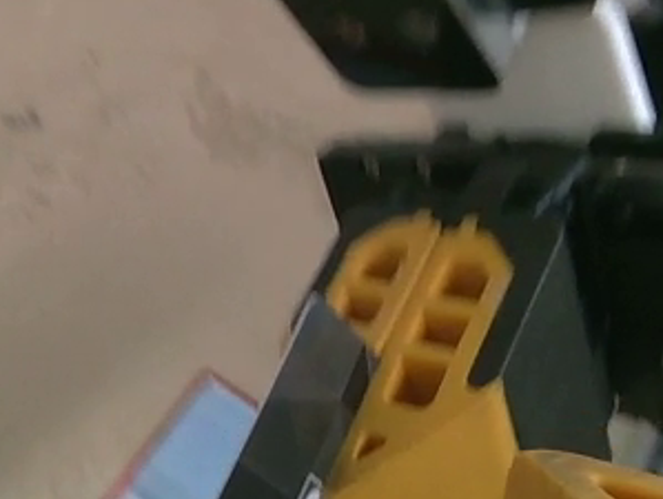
(1) In the actual world, the point at (342,169) is how far from the point at (291,12)? No need to be exact.
Solution: approx. 5 centimetres
(2) From the camera's viewpoint, is the point at (87,38) closer in than the point at (440,76)?
Solution: no
(3) Work out how far the point at (382,335) is from the camera's viewpoint. No need to be exact.
Solution: approx. 18 centimetres
(4) depth of the point at (304,52)
No need to be exact.
Solution: approx. 75 centimetres
(5) From this vantage point, how far off is the point at (342,169)? No need to be exact.
Solution: approx. 23 centimetres
